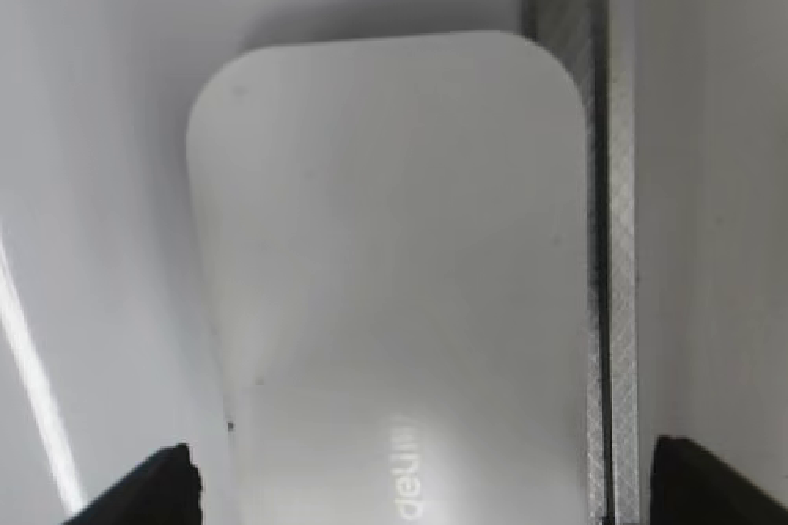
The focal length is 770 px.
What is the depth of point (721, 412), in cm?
17.7
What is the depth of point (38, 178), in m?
0.163
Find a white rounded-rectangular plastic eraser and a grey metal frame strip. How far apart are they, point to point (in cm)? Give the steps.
White rounded-rectangular plastic eraser: at (395, 378), depth ≈ 13.7 cm
Grey metal frame strip: at (601, 299), depth ≈ 16.1 cm
Difference in the image plane ≈ 4.5 cm
Depth difference = 16.1 - 13.7 = 2.4 cm
Distance = sqrt(difference in the image plane^2 + depth difference^2) = sqrt(4.5^2 + 2.4^2) = 5.1 cm
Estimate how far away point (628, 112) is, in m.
0.149
